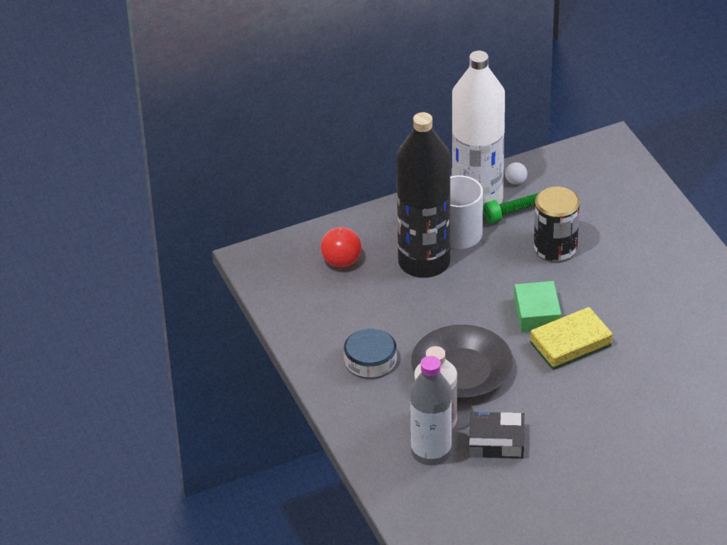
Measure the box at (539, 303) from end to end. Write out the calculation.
Physical span ≈ 7.0 cm
Endpoints: (516, 309), (557, 300)
Apparent span = √((557 − 516)² + (309 − 300)²) = 42 px
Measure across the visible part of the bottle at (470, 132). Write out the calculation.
Physical span ≈ 8.6 cm
Endpoints: (452, 132), (503, 132)
Apparent span = 503 − 452 = 51 px
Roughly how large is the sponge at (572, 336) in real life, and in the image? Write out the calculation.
Physical span ≈ 11.9 cm
Endpoints: (538, 351), (604, 324)
Apparent span = √((604 − 538)² + (351 − 324)²) = 71 px
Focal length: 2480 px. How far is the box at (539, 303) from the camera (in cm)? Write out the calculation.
Depth = focal length × physical span / apparent span = 2480 × 7.0 / 42 = 413.3 cm
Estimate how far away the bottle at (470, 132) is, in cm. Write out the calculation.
Depth = focal length × physical span / apparent span = 2480 × 8.6 / 51 = 418.2 cm
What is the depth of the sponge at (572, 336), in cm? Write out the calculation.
Depth = focal length × physical span / apparent span = 2480 × 11.9 / 71 = 415.7 cm
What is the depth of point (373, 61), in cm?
449.6
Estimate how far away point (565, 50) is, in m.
6.072
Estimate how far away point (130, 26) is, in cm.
422.9
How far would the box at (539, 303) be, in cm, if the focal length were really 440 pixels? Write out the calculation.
Depth = focal length × physical span / apparent span = 440 × 7.0 / 42 = 73.3 cm
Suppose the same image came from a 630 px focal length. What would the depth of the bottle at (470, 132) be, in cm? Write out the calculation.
Depth = focal length × physical span / apparent span = 630 × 8.6 / 51 = 106.2 cm
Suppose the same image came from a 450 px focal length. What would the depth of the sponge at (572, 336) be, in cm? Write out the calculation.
Depth = focal length × physical span / apparent span = 450 × 11.9 / 71 = 75.4 cm
